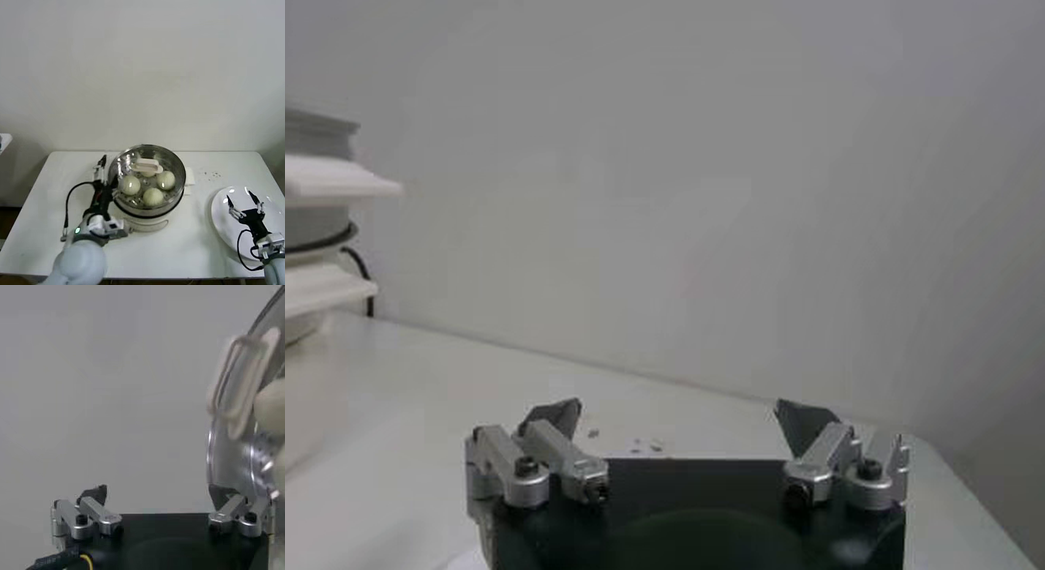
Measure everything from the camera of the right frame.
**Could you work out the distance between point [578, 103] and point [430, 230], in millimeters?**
Best guess: 222 mm.

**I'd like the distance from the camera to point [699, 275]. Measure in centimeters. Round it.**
About 56 cm.

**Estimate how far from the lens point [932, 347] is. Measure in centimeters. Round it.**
About 55 cm from the camera.

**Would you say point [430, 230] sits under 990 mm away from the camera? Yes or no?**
Yes

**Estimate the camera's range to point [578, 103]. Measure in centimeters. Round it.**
It's 54 cm away.

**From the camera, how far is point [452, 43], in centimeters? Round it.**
Roughly 55 cm from the viewpoint.

